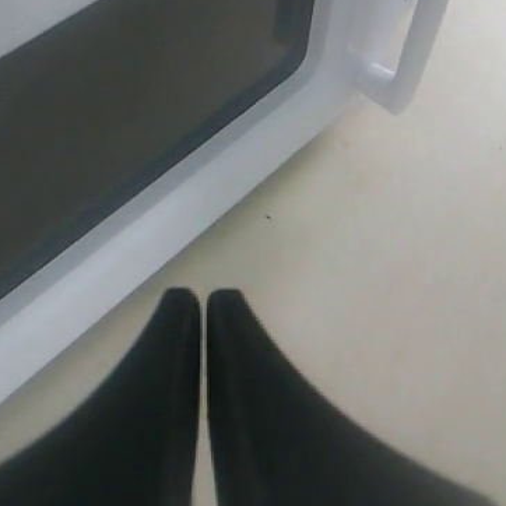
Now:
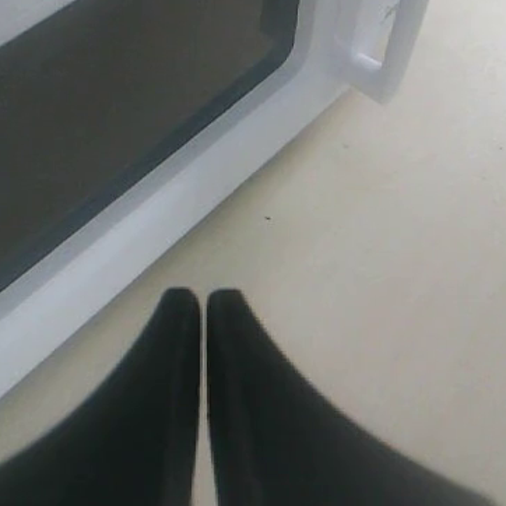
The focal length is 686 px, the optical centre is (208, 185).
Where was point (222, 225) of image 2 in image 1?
[224, 225]
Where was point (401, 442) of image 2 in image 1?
[403, 440]
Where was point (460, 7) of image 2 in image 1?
[462, 5]
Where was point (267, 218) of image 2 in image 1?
[269, 217]
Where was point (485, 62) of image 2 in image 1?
[487, 60]
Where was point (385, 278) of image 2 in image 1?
[386, 277]
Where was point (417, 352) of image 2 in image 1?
[418, 351]
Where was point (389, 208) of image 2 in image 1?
[390, 207]
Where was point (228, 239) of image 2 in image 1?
[230, 238]
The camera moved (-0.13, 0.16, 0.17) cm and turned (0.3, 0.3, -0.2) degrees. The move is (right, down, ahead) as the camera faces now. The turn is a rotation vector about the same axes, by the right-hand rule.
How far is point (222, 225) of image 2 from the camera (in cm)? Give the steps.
Same point in image 1: (224, 225)
Lens distortion: small
With the camera's turn undone = (224, 225) rotated by (-0.3, -0.3, 0.2) degrees = (220, 229)
Shift in y = 229 - 225 = 4 px, too small to triangulate
Depth by eye: about 42.0 cm
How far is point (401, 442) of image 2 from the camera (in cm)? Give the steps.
Same point in image 1: (403, 440)
Lens distortion: small
With the camera's turn undone = (403, 440) rotated by (-0.3, -0.3, 0.2) degrees = (399, 444)
Shift in x = 399 - 401 = -2 px, too small to triangulate
Depth by eye: about 34.0 cm
